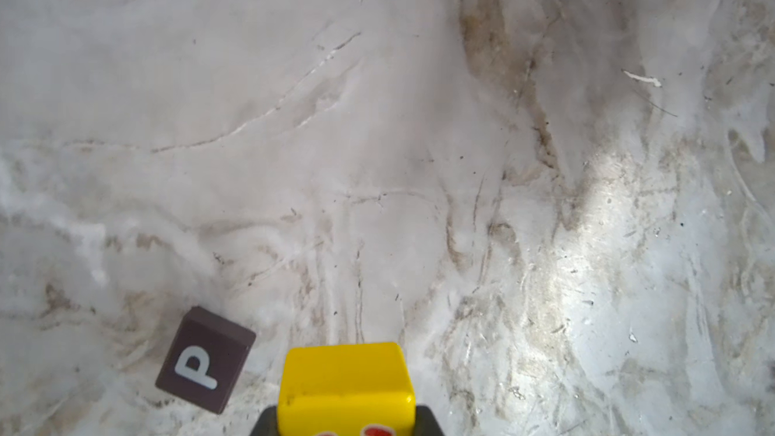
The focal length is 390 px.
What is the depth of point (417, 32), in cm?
17.0
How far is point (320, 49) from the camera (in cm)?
16.8
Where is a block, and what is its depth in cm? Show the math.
Pixel: (345, 398)
Opposite edges: (279, 433), (413, 424)
Apparent size = sqrt((413 - 279)^2 + (433 - 424)^2) = 134 px
Actual size: about 2.9 cm
Distance from the camera = focal length * actual size / apparent size = 390 * 2.9 / 134 = 8.4 cm
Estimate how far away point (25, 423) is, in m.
0.168
